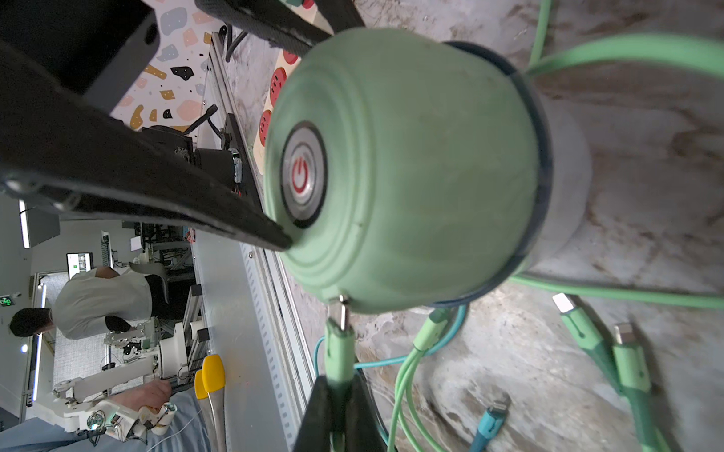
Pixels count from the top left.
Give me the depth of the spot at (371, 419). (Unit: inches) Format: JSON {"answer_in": 3.0}
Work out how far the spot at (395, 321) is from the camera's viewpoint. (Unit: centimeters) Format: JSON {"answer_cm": 22.0}
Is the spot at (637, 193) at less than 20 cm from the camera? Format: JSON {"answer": true}
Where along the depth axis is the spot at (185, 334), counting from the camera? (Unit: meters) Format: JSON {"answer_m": 0.922}
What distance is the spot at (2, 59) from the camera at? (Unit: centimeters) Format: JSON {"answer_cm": 4.1}
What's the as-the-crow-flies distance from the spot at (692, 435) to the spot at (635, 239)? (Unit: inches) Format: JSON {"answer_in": 2.5}
